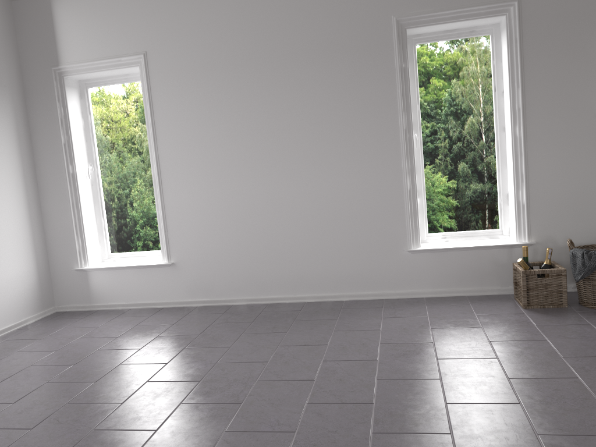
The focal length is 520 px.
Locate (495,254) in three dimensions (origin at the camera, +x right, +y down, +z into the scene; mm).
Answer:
(1453, 225, 3795)

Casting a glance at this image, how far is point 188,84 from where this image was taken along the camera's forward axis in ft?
13.4

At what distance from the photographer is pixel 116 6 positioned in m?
4.11

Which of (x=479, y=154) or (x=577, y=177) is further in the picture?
(x=479, y=154)

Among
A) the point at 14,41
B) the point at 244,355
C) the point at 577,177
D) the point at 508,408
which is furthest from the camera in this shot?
the point at 14,41

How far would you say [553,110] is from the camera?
361cm

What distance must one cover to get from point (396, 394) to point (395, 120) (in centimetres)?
215

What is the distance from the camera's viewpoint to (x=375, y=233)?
394 cm

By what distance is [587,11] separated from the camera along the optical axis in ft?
11.5

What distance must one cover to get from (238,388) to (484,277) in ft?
7.04

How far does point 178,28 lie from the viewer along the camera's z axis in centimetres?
404

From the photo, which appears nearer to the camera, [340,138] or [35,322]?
[340,138]

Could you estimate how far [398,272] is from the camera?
13.0 feet

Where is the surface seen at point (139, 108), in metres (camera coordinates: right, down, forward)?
(-1.37, -0.99, 4.46)

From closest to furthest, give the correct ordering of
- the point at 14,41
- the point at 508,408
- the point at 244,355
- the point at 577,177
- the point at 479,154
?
1. the point at 508,408
2. the point at 244,355
3. the point at 577,177
4. the point at 479,154
5. the point at 14,41

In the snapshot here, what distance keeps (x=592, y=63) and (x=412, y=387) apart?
2628 mm

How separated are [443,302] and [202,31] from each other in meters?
2.74

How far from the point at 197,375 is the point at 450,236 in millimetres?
2300

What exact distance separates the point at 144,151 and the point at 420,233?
2.45m

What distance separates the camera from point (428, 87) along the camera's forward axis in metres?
4.00

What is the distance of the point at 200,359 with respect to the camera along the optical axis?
302 cm

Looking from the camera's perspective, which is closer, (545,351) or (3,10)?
(545,351)

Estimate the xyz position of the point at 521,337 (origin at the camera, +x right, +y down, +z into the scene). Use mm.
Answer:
(1254, 642, 2899)
